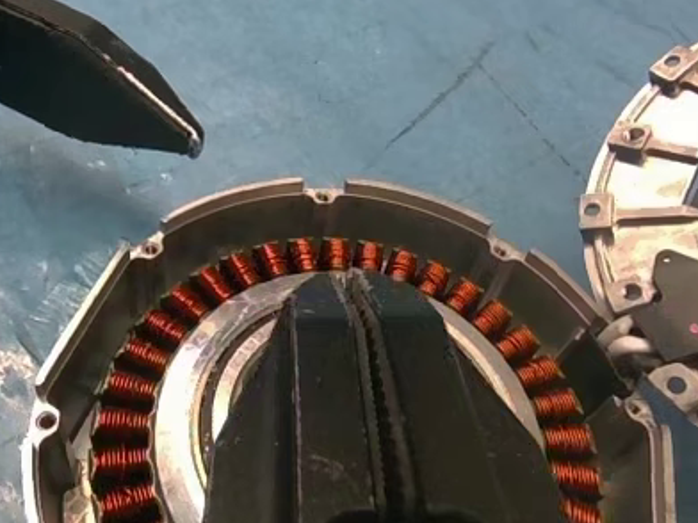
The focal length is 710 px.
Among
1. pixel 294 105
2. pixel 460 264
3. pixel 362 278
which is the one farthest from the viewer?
pixel 294 105

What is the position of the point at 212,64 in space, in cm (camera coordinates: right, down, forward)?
(-4.1, -5.9, 20.6)

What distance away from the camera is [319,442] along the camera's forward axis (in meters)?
0.065

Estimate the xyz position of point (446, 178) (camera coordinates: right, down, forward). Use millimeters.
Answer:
(26, -22, 190)

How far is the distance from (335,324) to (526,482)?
25 mm

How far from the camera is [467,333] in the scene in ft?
0.415

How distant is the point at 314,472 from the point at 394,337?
0.020m

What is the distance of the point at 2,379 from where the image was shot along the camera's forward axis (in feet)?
0.453

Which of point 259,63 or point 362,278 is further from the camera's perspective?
point 259,63

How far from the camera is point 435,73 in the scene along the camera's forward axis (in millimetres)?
217

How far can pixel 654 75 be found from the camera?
5.43 inches

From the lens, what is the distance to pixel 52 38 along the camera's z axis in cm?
12.9

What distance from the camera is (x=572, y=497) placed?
115mm

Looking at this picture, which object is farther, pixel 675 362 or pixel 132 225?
pixel 132 225

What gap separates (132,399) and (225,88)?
115 millimetres

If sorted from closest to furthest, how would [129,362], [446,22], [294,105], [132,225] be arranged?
1. [129,362]
2. [132,225]
3. [294,105]
4. [446,22]

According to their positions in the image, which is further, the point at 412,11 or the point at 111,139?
the point at 412,11

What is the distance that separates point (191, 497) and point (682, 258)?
0.288 feet

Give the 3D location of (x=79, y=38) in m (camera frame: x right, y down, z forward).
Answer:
(-0.052, -0.043, 0.128)

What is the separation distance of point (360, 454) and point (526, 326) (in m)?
0.076

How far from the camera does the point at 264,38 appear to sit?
0.711 feet

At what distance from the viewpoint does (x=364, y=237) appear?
0.138 meters

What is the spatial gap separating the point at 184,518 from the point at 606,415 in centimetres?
7.0
